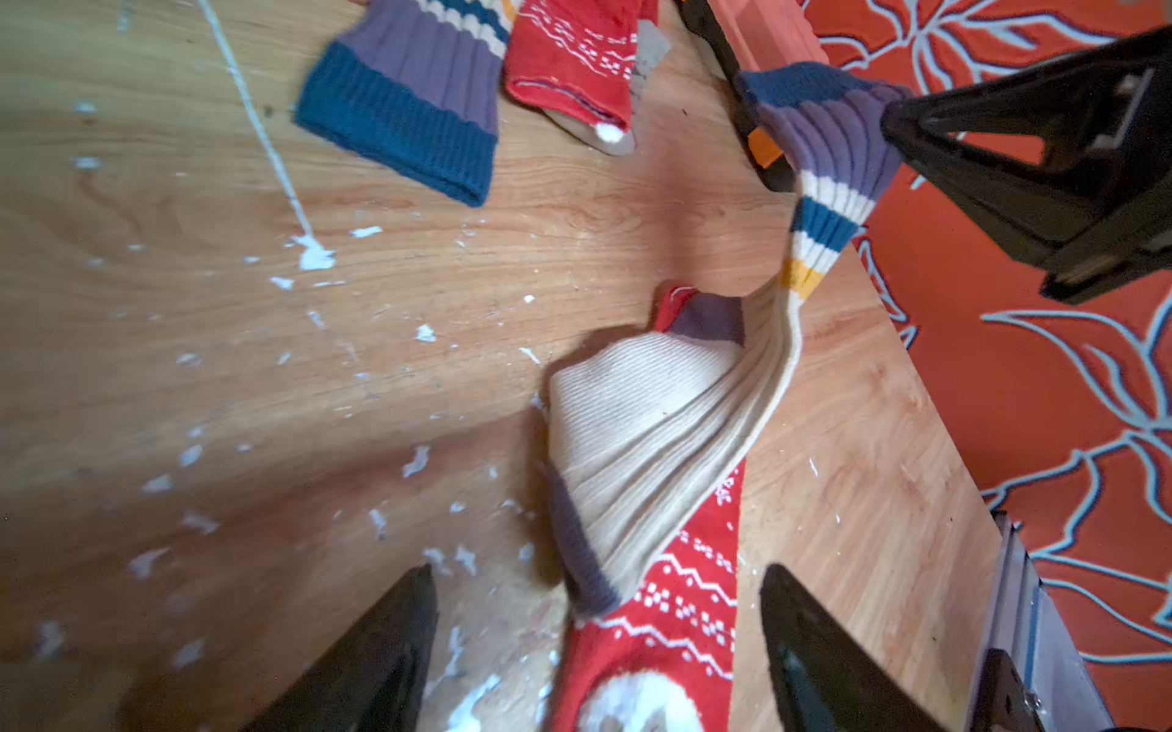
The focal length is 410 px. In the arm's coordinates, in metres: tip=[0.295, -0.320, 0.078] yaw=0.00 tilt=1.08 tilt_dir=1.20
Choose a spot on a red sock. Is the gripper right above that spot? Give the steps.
Red sock: at (571, 47)
Where the gripper would land: (496, 587)
Gap right in the picture: about 0.006 m
Gap up in the picture: about 0.272 m
Picture right, in the arm's axes = (cos(yaw), sin(yaw)) = (cos(0.00), sin(0.00)) = (1.000, 0.000)
Picture up, in the arm's axes = (-sin(yaw), cos(yaw)) = (0.000, 1.000)
Move = gap right * picture right + gap up * picture up = 0.006 * (1.000, 0.000) + 0.272 * (0.000, 1.000) = (0.006, 0.272) m
Target = tip + move = (0.295, -0.320) + (0.006, 0.272) = (0.301, -0.048) m
Distance to move = sqrt(0.006^2 + 0.272^2) = 0.272 m
Lined up (within 0.02 m)? 0.272 >= 0.02, so no
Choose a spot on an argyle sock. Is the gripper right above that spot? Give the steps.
Argyle sock: at (400, 85)
Where the gripper would land: (496, 587)
Gap right in the picture: about -0.070 m
Gap up in the picture: about 0.179 m
Picture right, in the arm's axes = (cos(yaw), sin(yaw)) = (cos(0.00), sin(0.00)) = (1.000, 0.000)
Picture up, in the arm's axes = (-sin(yaw), cos(yaw)) = (0.000, 1.000)
Move = gap right * picture right + gap up * picture up = -0.070 * (1.000, 0.000) + 0.179 * (0.000, 1.000) = (-0.070, 0.179) m
Target = tip + move = (0.295, -0.320) + (-0.070, 0.179) = (0.225, -0.141) m
Distance to move = sqrt((-0.070)^2 + 0.179^2) = 0.192 m
Lined up (within 0.02 m)? 0.192 >= 0.02, so no
